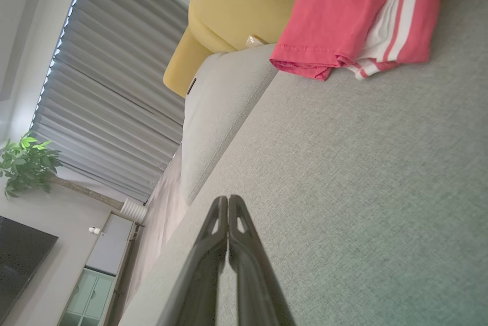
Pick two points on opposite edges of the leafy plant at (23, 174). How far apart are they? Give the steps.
Real size ≈ 73.9 cm
Opposite edges: (14, 197), (37, 143)
Apparent size = √((37 - 14)² + (197 - 143)²) = 59 px
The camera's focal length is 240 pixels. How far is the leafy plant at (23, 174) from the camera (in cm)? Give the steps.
Depth = focal length · real size / apparent size = 240 · 73.9 / 59 = 300.6 cm
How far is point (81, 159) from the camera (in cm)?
385.5
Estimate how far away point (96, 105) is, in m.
3.537
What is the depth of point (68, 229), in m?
2.953
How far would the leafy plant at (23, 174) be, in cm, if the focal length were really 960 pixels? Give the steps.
Depth = focal length · real size / apparent size = 960 · 73.9 / 59 = 1202.4 cm
